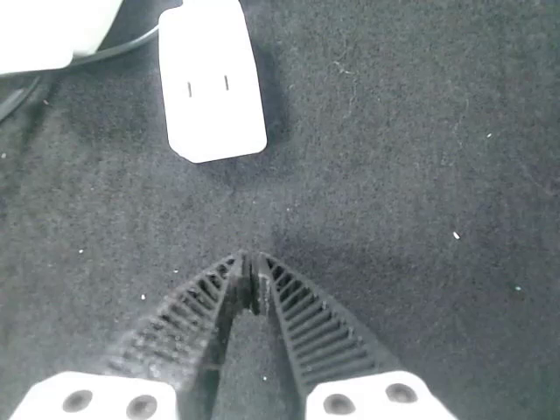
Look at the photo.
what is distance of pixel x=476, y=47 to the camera 15.5 centimetres
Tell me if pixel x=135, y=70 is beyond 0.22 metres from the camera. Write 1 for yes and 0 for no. 0
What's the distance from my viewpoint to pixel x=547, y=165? 14.7 centimetres
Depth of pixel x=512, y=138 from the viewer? 15.0 centimetres
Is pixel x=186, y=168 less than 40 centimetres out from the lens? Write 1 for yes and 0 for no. 1
